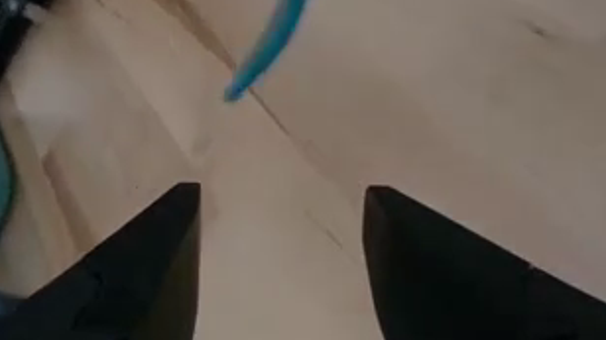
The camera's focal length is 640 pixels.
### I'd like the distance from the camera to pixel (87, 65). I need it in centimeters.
Pixel (87, 65) sits about 38.9 cm away.

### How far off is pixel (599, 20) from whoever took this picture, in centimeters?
I'd estimate 19.9 cm.

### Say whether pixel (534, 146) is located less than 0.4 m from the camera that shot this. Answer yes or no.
Yes.

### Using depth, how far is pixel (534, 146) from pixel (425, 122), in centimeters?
Around 3.9 cm.

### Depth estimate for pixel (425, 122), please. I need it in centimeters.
Somewhere near 23.0 cm.

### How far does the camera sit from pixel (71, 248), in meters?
Maybe 0.358 m.

